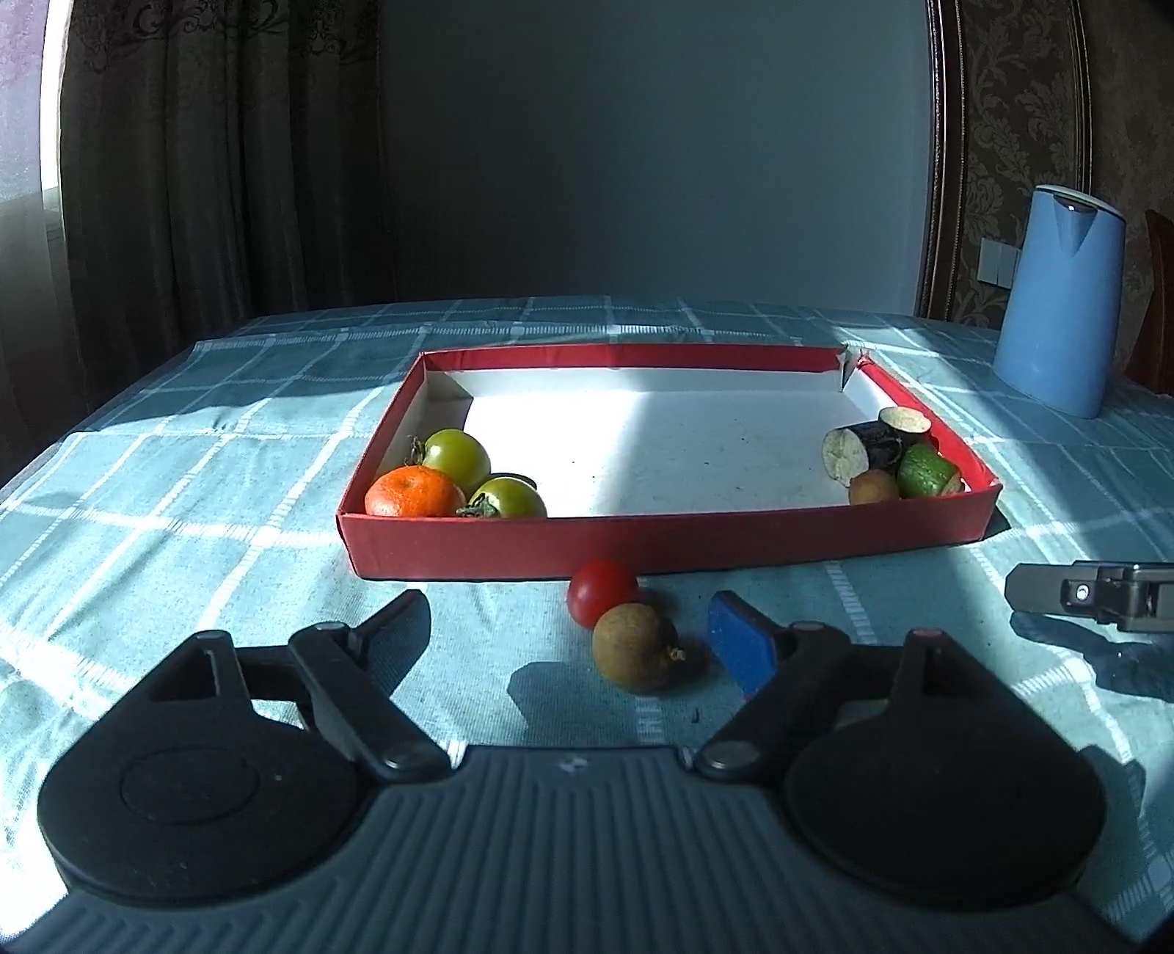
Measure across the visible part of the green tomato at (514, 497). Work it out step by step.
True size: about 2.7 cm
Opposite edges: (473, 494), (541, 499)
Apparent size = sqrt((541 - 473)^2 + (499 - 494)^2) = 68 px
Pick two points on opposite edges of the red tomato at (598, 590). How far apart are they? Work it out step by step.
True size: about 2.5 cm
Opposite edges: (568, 609), (629, 572)
Apparent size = sqrt((629 - 568)^2 + (609 - 572)^2) = 71 px
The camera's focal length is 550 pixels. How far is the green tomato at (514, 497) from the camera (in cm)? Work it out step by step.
Distance = focal length * true size / apparent size = 550 * 2.7 / 68 = 21.8 cm
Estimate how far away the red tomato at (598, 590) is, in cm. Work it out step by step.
Distance = focal length * true size / apparent size = 550 * 2.5 / 71 = 19.4 cm
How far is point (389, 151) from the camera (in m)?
1.136
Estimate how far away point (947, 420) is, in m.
0.351
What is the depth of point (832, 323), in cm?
57.6
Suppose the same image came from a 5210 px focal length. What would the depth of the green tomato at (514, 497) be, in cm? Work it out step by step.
Distance = focal length * true size / apparent size = 5210 * 2.7 / 68 = 206.9 cm
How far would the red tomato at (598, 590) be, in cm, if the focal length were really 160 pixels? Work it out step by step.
Distance = focal length * true size / apparent size = 160 * 2.5 / 71 = 5.6 cm
